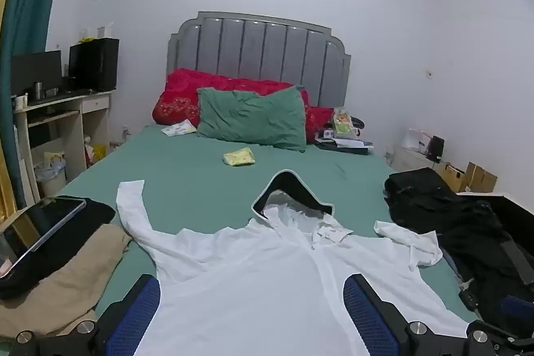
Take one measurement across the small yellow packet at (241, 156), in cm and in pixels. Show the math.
True size: about 11.7 cm
Endpoints: (224, 162), (252, 154)
Size in the image = sqrt((252 - 224)^2 + (162 - 154)^2) = 29 px
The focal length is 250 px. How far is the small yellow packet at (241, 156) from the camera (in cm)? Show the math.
Depth = focal length * true size / size in the image = 250 * 11.7 / 29 = 100.9 cm
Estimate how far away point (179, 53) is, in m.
1.598
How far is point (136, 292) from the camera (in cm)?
8.9
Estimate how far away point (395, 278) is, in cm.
44.4
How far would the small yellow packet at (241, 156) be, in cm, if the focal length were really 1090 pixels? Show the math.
Depth = focal length * true size / size in the image = 1090 * 11.7 / 29 = 439.8 cm
